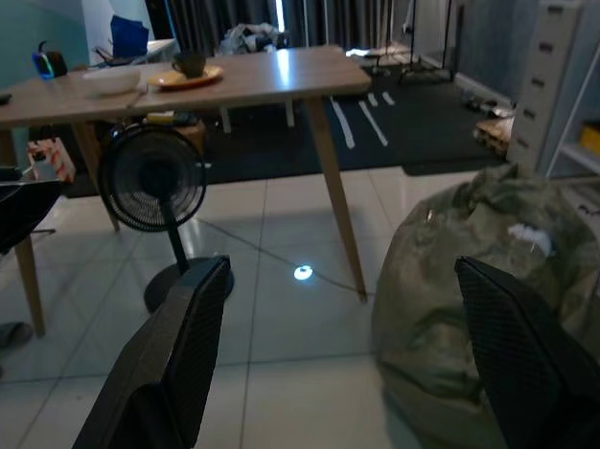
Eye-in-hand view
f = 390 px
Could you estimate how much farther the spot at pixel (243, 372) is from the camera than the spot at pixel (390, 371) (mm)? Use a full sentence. Along the optical axis, the spot at pixel (243, 372) is offset behind the spot at pixel (390, 371) by 322 mm.
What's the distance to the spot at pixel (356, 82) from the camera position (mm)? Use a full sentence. The distance from the camera to the spot at pixel (356, 82) is 925 mm.
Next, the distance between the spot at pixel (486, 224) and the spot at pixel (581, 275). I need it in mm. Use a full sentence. The distance separating the spot at pixel (486, 224) and the spot at pixel (581, 275) is roughly 187 mm.
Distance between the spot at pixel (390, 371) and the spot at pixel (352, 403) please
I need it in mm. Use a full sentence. Measured in 3D, the distance from the spot at pixel (390, 371) to the spot at pixel (352, 403) is 244 mm.
